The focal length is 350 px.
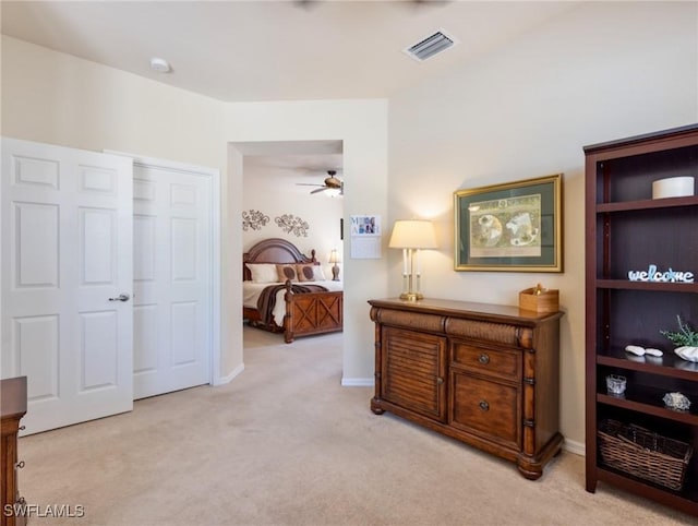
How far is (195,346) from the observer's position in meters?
3.39

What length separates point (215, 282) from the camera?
11.3 ft

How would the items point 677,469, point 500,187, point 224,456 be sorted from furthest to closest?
point 500,187
point 224,456
point 677,469

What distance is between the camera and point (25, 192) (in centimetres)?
241

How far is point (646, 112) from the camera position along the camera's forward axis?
76.7 inches

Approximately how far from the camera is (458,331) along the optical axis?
7.31 ft

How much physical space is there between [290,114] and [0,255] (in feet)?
8.22

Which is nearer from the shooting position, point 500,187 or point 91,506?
point 91,506

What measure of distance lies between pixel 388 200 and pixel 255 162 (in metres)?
3.35

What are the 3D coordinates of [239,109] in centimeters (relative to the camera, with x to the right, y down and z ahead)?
(-108, -151, 350)

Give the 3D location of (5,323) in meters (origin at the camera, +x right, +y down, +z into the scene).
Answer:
(-2.28, 0.40, 2.36)

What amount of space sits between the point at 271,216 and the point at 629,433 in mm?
6929

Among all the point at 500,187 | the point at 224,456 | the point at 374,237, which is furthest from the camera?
the point at 374,237

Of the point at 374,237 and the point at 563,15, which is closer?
the point at 563,15

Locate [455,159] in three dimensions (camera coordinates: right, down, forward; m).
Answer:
(0.86, -0.84, 2.88)

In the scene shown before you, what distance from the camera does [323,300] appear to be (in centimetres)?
555

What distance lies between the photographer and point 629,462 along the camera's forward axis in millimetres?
1741

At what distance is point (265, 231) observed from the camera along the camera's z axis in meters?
7.62

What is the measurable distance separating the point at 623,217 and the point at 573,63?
103 cm

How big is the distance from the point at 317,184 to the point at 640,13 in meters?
5.73

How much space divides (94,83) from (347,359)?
3.15 meters

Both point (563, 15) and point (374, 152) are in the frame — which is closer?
point (563, 15)

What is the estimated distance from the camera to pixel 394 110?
334 cm
